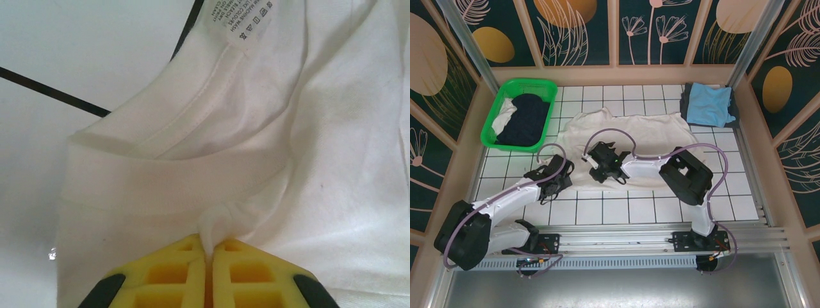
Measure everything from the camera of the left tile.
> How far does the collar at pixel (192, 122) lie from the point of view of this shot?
About 11.7 cm.
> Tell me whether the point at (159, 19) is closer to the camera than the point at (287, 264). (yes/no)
No.
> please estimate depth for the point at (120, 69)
About 11.1 cm.
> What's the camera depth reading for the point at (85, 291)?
About 10.9 cm.
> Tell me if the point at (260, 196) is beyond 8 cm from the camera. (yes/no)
Yes.
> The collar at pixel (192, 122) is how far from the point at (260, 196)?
About 4.7 cm.
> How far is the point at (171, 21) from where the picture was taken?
About 11.5 cm.
